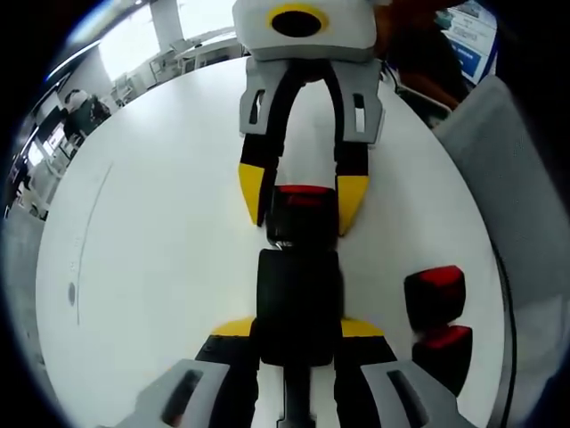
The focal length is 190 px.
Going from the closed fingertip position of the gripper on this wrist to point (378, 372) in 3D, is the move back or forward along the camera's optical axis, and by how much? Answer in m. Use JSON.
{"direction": "back", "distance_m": 0.064}

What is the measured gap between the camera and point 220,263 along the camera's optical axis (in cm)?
14.1

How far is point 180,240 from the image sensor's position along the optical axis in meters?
0.15

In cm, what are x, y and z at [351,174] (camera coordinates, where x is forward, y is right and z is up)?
(11.7, 3.8, 3.5)

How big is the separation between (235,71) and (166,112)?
19.8 centimetres

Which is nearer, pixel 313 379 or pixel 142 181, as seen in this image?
pixel 313 379

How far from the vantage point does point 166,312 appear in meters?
0.12

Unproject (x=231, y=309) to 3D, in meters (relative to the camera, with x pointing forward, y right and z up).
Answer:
(0.126, -0.047, -0.061)

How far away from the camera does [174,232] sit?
15.2 cm

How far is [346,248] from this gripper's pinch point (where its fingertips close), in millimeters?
64

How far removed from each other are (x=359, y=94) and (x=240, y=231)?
13.7cm

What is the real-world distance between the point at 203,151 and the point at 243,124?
0.11 m

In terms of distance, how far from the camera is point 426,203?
0.525 ft

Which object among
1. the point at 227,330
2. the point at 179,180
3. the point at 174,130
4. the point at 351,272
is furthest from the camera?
the point at 174,130

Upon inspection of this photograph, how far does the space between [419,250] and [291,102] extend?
0.16m

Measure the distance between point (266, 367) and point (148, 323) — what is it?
11.4 cm

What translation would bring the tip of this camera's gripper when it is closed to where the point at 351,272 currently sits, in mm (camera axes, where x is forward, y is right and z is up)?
(21, 40, 24)

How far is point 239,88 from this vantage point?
269mm

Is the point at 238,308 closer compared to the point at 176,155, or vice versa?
the point at 238,308

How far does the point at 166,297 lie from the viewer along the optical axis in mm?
128

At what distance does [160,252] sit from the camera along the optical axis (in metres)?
0.14

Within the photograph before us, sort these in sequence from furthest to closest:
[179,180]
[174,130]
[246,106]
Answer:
[174,130] > [179,180] > [246,106]

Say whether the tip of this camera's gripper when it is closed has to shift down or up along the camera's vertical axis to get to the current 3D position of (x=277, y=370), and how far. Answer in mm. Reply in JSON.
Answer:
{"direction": "down", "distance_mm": 44}

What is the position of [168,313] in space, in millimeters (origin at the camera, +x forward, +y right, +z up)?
(122, -106, -73)

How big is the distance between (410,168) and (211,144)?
0.24 meters

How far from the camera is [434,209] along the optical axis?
6.20 inches

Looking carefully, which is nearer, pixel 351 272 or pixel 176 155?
pixel 351 272
